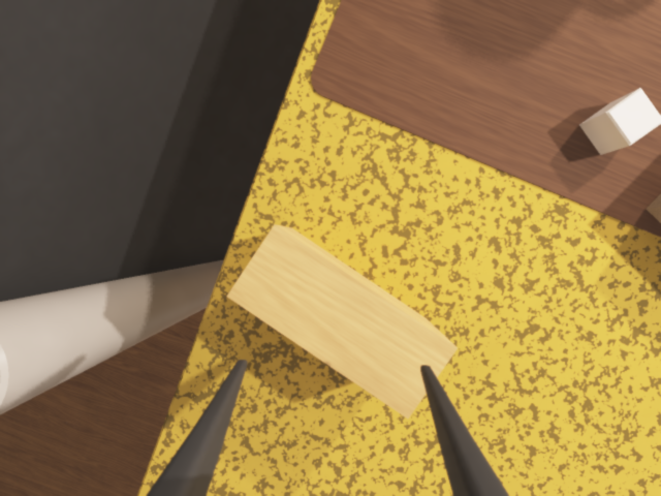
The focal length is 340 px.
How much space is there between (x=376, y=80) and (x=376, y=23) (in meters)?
0.04

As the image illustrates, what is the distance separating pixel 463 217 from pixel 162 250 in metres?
0.51

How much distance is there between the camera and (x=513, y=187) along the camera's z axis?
0.843 feet

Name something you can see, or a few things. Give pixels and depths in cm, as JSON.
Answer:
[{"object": "cube", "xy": [622, 122], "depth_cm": 22.6}, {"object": "block", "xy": [342, 318], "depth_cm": 19.2}]

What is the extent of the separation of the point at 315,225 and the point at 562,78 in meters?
0.21

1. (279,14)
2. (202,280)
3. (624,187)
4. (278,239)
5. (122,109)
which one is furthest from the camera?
(279,14)

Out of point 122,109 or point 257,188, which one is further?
point 122,109

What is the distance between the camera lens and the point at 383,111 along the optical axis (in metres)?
0.26

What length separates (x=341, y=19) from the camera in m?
0.26

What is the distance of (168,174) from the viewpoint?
1.682ft

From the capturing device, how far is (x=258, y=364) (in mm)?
266

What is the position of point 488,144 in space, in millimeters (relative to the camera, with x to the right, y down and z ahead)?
(118, -78, 255)

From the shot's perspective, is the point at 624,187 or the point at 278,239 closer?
the point at 278,239

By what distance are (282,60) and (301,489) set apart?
0.83 m

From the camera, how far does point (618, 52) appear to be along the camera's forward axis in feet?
0.82

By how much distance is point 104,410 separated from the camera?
117.4 cm

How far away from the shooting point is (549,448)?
26.2 cm

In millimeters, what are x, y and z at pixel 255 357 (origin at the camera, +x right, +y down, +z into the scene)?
(-58, 85, 266)
